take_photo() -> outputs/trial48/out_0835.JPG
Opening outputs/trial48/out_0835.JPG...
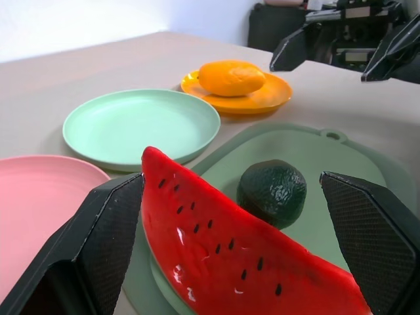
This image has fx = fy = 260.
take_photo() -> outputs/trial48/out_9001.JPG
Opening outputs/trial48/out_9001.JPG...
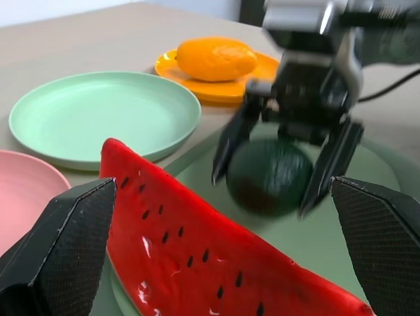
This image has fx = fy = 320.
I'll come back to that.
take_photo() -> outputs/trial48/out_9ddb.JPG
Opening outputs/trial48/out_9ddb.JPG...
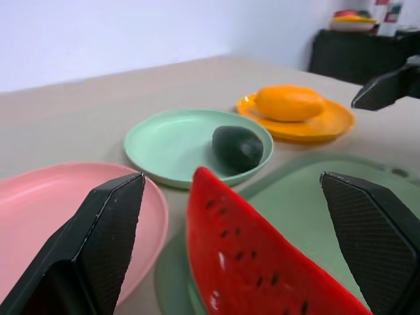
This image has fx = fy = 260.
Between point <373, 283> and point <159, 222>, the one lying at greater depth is point <159, 222>.
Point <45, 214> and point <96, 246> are 22.8 cm apart.
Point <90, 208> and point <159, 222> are 15.6 cm apart.
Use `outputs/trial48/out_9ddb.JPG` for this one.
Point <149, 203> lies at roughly 24.1 cm from the camera.
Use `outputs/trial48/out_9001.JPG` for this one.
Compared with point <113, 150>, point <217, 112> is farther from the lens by 21.5 cm.
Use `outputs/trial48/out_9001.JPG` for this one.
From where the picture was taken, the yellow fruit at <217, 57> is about 41.7 cm away.
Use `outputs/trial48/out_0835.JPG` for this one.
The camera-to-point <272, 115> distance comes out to 40.0 cm.
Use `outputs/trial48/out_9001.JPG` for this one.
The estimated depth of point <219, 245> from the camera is 13.4 cm.
